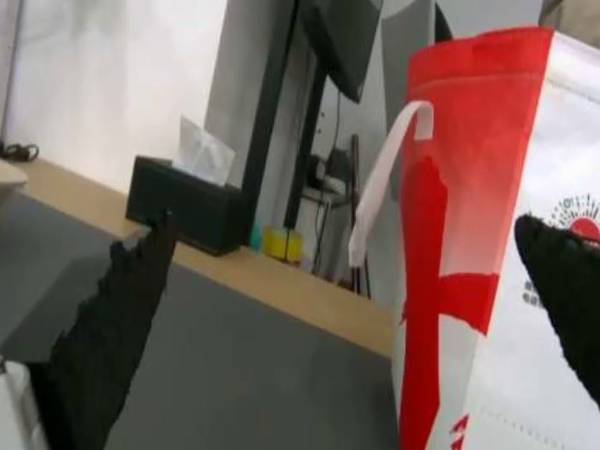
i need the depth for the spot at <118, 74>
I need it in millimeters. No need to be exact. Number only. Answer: 993
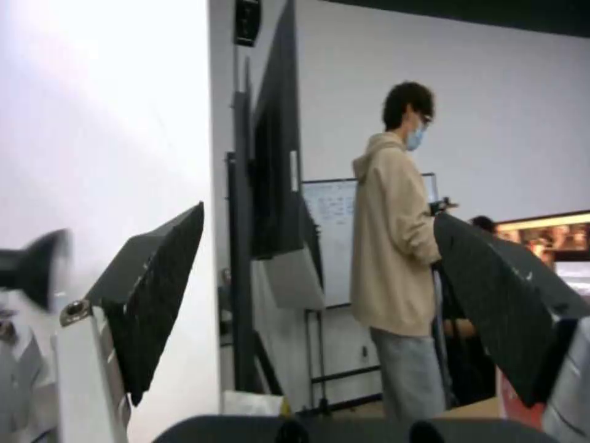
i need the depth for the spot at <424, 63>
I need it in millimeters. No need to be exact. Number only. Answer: 3390
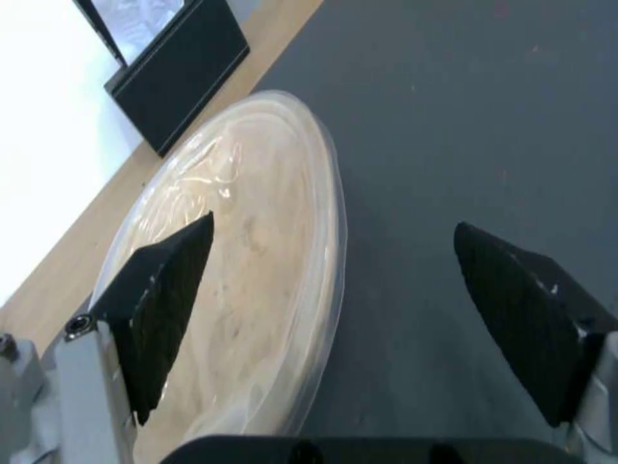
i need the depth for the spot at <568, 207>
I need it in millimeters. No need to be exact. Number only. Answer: 148
